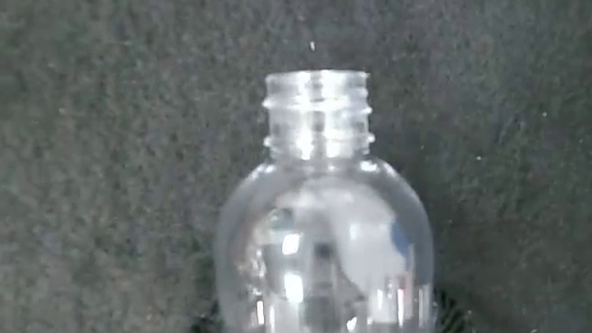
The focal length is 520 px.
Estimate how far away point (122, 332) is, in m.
0.125
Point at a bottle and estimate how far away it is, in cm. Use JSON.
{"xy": [325, 242], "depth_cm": 12.6}
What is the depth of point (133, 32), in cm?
11.2
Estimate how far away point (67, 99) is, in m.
0.114
